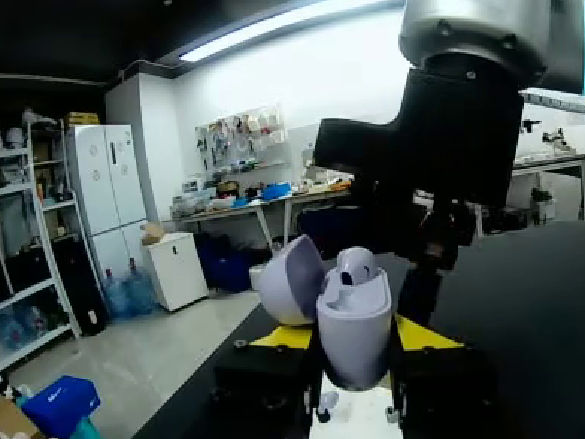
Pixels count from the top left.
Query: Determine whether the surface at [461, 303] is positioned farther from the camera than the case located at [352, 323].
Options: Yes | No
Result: Yes
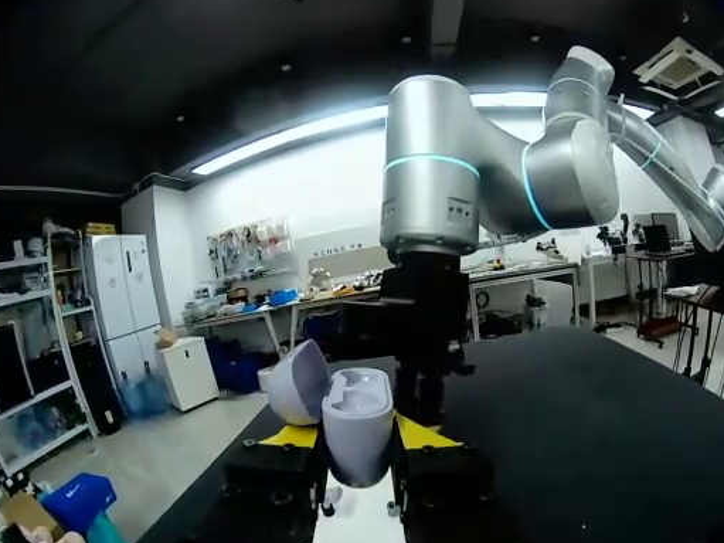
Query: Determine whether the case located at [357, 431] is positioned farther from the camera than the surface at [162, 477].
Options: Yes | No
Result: No
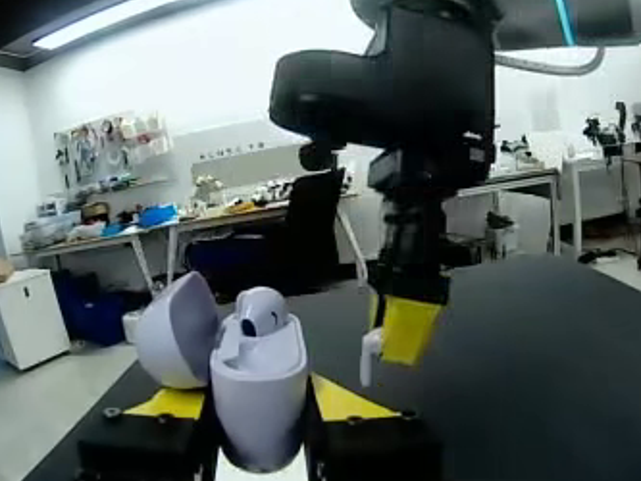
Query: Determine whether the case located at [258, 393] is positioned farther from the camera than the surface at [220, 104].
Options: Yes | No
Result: No
